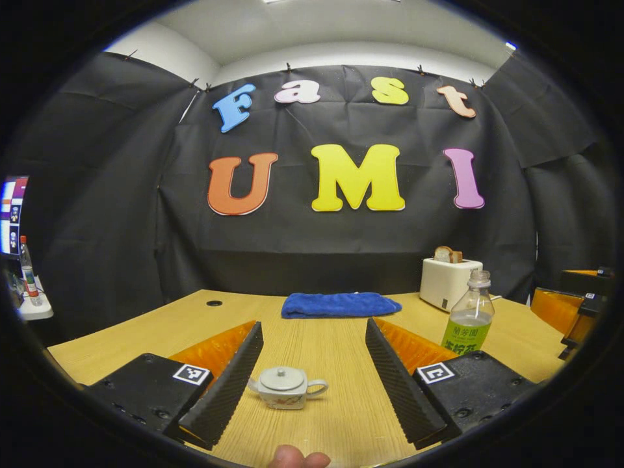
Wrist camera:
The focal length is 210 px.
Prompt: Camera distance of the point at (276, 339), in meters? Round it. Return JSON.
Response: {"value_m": 0.39}

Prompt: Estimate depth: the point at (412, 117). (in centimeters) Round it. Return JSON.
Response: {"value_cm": 70}

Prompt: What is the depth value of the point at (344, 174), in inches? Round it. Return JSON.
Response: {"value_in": 28}

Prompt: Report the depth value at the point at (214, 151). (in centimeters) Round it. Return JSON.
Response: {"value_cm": 79}

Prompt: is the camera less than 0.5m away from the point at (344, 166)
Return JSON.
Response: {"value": false}

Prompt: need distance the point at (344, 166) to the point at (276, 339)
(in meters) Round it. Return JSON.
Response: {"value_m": 0.66}

